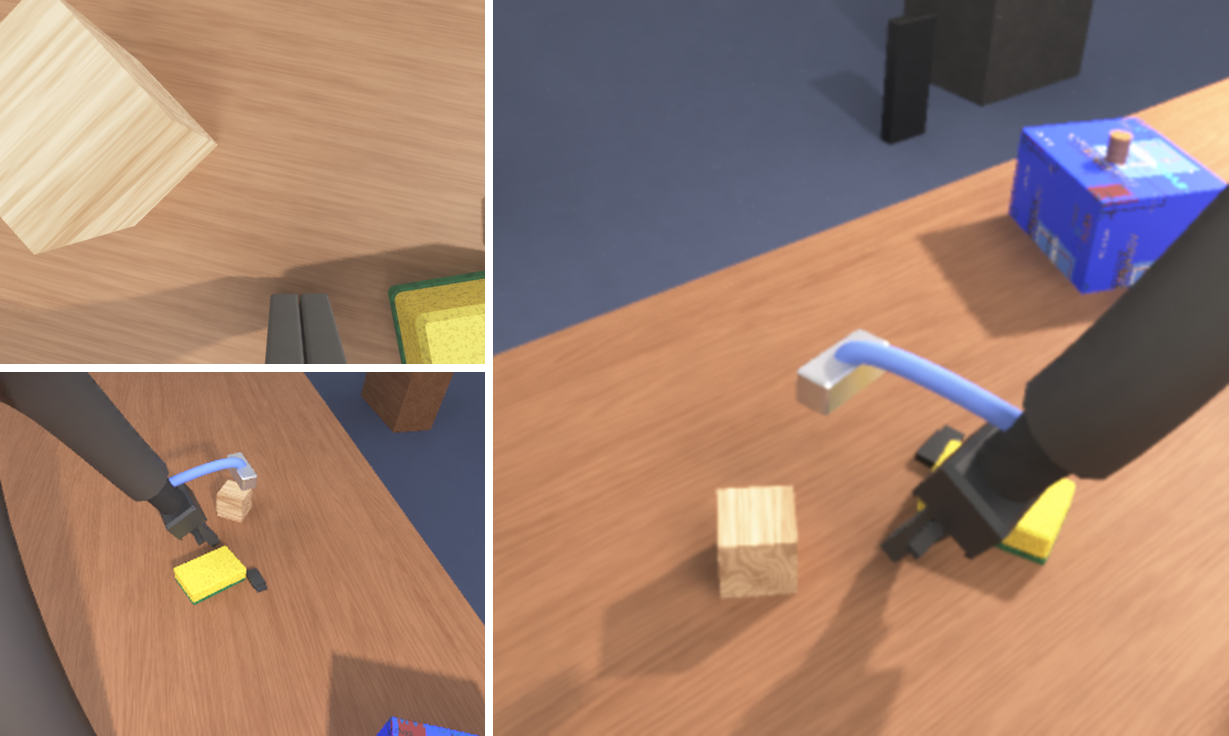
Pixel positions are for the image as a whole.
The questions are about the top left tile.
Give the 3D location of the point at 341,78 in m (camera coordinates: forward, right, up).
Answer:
(0.111, 0.038, 0.040)

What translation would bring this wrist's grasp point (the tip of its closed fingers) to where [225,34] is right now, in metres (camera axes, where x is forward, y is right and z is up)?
(0.010, -0.027, 0.105)

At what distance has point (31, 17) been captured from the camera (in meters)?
0.076

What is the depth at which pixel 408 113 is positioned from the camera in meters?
0.107

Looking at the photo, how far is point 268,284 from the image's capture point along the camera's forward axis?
0.115 m

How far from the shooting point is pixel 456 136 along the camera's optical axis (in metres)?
0.104

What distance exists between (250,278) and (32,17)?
10.3 centimetres

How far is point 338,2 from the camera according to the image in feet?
0.363

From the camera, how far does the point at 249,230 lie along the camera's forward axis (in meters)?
0.116

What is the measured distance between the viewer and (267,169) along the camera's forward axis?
0.115 meters

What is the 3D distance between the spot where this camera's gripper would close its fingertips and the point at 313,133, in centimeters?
6.6

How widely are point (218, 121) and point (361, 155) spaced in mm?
57

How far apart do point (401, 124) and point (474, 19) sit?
1.88 inches

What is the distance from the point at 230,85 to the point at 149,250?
0.073m

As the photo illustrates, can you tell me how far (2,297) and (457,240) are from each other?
184 millimetres

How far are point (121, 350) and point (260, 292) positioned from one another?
0.203 feet

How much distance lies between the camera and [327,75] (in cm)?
11.1

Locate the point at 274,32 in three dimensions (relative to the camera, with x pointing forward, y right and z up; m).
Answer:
(0.115, 0.013, 0.059)

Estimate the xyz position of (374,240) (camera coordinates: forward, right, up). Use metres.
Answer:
(0.109, 0.051, -0.023)

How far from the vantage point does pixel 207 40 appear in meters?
0.119
